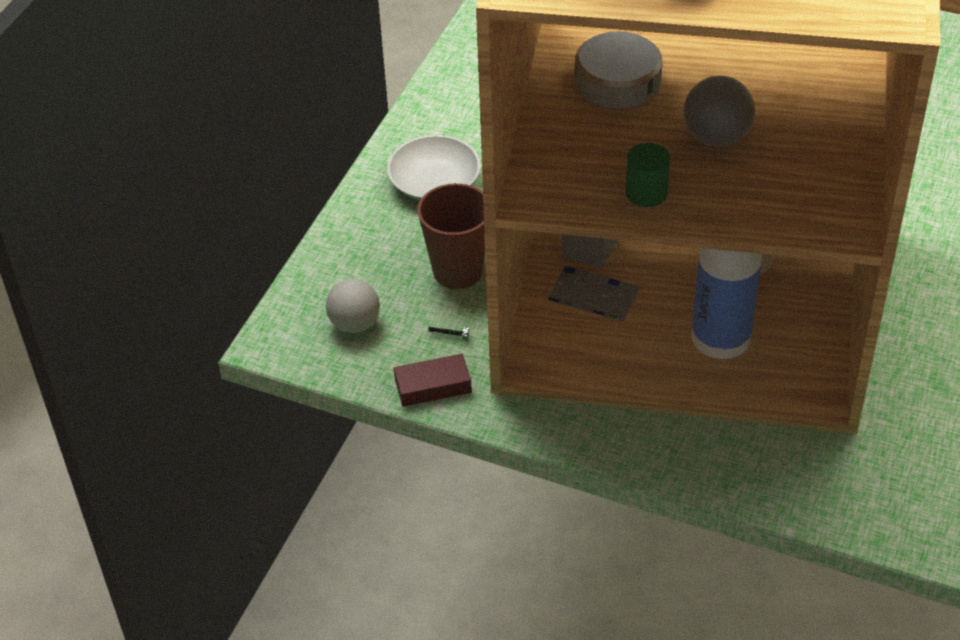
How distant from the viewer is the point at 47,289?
1874 millimetres

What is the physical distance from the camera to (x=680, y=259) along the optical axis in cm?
185.4

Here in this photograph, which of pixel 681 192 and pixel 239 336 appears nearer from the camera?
pixel 681 192

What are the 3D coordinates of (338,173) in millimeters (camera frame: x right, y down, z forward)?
(-212, -219, 2563)

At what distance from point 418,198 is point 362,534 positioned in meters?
0.999

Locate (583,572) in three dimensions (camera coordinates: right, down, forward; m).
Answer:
(0.164, 0.401, 2.717)

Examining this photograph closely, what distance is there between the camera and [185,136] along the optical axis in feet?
6.817

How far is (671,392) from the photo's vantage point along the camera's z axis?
1.728 metres

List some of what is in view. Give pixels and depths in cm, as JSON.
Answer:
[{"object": "cup", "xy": [457, 249], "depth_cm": 179.1}, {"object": "cylinder", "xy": [647, 174], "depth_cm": 153.8}]

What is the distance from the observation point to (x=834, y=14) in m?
1.369

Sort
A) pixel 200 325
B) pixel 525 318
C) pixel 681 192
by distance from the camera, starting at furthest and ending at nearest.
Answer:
pixel 200 325, pixel 525 318, pixel 681 192

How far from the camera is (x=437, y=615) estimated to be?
267.1 centimetres

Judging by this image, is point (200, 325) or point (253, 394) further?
point (253, 394)

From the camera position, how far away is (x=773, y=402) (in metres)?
1.715

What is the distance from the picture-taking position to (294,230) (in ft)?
8.090

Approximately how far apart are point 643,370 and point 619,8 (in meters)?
0.479

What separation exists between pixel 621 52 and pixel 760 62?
0.147m

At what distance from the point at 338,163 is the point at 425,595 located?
694 mm
